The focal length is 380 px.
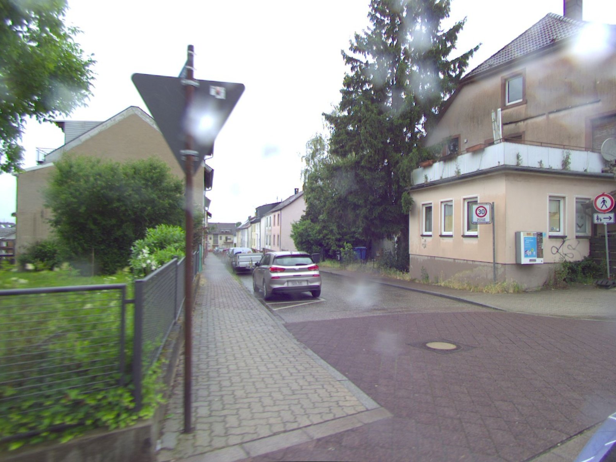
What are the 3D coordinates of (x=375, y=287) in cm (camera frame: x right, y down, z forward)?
(265, 211, 1496)

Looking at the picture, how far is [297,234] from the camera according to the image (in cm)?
3634

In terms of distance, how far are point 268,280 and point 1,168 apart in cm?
904

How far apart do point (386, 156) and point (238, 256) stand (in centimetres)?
1021

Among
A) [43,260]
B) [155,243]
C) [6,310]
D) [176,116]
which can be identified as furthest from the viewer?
[43,260]

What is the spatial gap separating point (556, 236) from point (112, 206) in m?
17.2

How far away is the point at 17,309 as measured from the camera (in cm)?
673

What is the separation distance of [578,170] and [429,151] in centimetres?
681

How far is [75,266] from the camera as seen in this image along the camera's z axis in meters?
16.8

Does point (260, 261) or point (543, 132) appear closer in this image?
point (260, 261)

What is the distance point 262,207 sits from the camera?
242ft

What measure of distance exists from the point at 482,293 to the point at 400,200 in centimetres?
775

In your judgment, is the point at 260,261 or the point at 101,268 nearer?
the point at 260,261

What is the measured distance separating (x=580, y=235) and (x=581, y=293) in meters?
3.07

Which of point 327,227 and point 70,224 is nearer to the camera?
point 70,224

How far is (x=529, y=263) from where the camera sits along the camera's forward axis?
12766mm

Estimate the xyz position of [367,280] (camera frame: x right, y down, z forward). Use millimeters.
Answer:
(2874, 2273, 18385)

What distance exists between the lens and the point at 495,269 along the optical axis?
12949 mm

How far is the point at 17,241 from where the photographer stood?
23.8m

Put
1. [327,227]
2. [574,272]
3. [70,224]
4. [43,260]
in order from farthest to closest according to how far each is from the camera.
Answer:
[327,227] → [43,260] → [70,224] → [574,272]

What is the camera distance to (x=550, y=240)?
42.9 ft

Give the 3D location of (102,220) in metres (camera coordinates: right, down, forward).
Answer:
(-8.52, -0.43, 16.06)

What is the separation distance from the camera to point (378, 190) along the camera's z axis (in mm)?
20041
